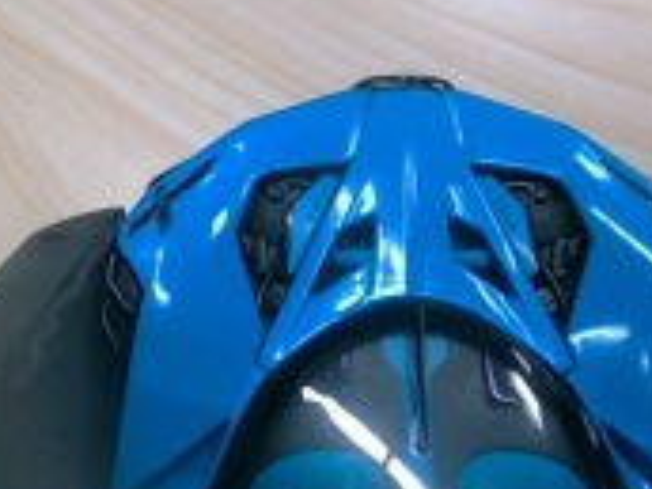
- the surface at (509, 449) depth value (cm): 6.8
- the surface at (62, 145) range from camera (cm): 18.2
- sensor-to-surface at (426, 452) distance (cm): 6.8
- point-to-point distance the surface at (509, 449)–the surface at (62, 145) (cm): 14.1
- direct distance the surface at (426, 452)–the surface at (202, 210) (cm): 3.1
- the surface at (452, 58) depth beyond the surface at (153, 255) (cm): 10.1
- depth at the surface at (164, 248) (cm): 7.9
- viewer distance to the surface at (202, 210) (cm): 8.0
